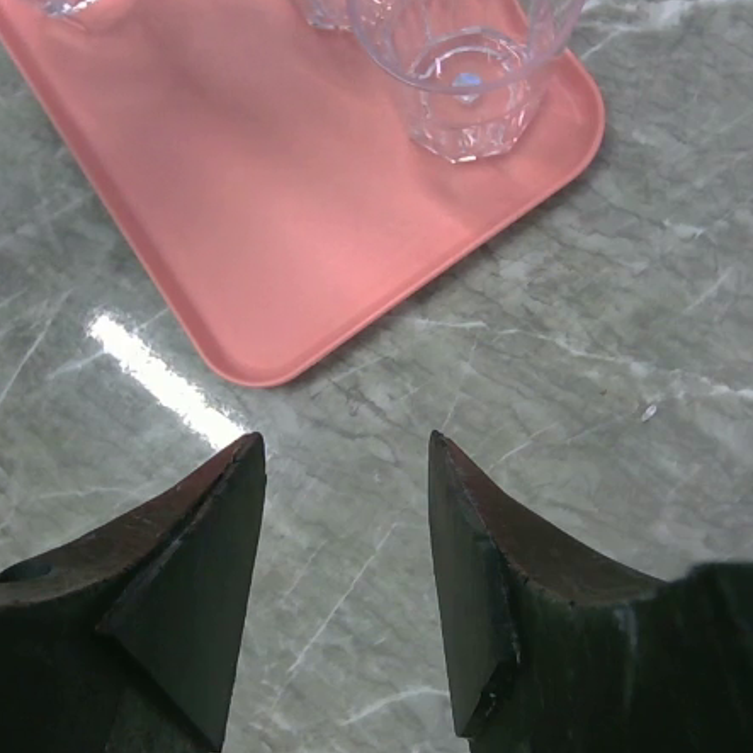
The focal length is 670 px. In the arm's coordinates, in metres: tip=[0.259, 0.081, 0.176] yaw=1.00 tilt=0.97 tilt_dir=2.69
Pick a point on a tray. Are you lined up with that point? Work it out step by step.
Tray: pixel (235, 133)
Going straight down, the gripper lands at: (418, 438)
Offset right in the image ≈ -0.091 m
Offset up in the image ≈ 0.152 m
Image right, in the arm's axes = (cos(yaw), sin(yaw)) = (cos(1.00), sin(1.00)) = (0.540, 0.841)
Image up, in the arm's axes = (-sin(yaw), cos(yaw)) = (-0.841, 0.540)
Move = offset right × image right + offset up × image up = -0.091 × (0.540, 0.841) + 0.152 × (-0.841, 0.540) = (-0.177, 0.006) m
Target = tip + move = (0.259, 0.081) + (-0.177, 0.006) = (0.082, 0.087) m
Length of the move = √((-0.177)² + 0.006²) = 0.177 m
Lined up (within 0.02 m)? 0.177 ≥ 0.02, so no
